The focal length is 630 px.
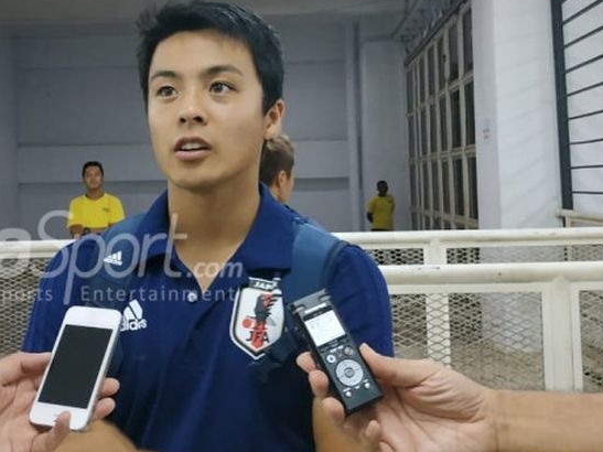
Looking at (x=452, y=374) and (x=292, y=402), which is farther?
(x=292, y=402)

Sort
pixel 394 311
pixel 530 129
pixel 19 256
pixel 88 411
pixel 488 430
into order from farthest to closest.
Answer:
pixel 530 129 > pixel 19 256 > pixel 394 311 > pixel 88 411 > pixel 488 430

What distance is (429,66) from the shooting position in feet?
24.9

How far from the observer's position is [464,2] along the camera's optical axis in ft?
18.9

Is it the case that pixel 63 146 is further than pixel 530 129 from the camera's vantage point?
Yes

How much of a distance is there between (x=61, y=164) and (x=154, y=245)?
10577 mm

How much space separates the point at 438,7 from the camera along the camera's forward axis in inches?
285

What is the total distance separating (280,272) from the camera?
1.01 meters

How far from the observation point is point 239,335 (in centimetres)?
100

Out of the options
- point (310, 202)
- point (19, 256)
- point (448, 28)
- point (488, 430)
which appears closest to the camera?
point (488, 430)

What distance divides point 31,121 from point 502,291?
10.9m

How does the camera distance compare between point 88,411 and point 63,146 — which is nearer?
point 88,411

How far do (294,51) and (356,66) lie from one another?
1256mm

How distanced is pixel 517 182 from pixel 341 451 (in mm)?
3818

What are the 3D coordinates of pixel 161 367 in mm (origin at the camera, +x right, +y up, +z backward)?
(-222, -225, -1021)

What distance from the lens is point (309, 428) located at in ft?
3.46

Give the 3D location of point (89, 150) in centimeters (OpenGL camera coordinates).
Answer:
(-358, 128, -1091)

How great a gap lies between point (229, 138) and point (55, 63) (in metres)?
11.1

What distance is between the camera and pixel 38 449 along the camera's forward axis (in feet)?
2.63

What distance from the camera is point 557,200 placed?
4.42 metres

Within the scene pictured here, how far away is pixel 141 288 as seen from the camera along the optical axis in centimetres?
104

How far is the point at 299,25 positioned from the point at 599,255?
8331mm

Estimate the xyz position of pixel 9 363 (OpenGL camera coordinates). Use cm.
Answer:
(-38, -18, -85)
